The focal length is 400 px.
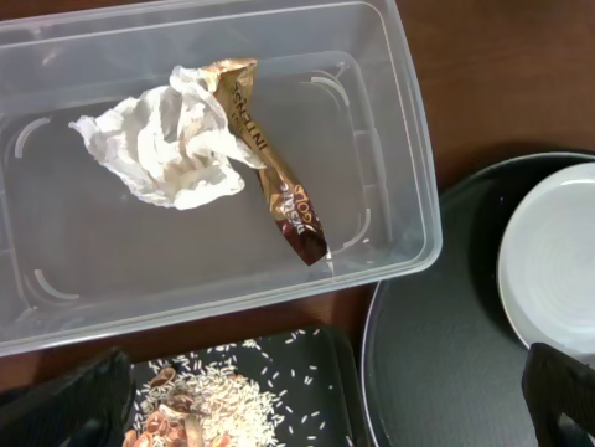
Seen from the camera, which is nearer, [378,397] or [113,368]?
[113,368]

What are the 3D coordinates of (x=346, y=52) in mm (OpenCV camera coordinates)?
(42, -145, 340)

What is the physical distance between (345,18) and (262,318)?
0.792 feet

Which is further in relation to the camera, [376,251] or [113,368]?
[376,251]

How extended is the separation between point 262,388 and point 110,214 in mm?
190

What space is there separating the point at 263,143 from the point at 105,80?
0.449 feet

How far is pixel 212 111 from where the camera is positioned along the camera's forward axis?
29.6cm

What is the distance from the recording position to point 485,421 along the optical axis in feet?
1.110

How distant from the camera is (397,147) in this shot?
0.913 ft

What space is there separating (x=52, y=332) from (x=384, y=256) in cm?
22.7

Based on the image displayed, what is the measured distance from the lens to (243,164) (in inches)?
13.59

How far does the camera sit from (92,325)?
25.6 centimetres

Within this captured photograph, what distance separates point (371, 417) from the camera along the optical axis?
0.332m

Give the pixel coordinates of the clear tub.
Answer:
(412, 186)

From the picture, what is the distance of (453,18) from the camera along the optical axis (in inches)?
14.06

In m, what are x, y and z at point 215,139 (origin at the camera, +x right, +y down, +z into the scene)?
(-0.059, -0.060, 0.297)

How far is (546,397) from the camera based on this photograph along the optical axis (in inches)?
3.22

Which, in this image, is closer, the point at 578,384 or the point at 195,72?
the point at 578,384
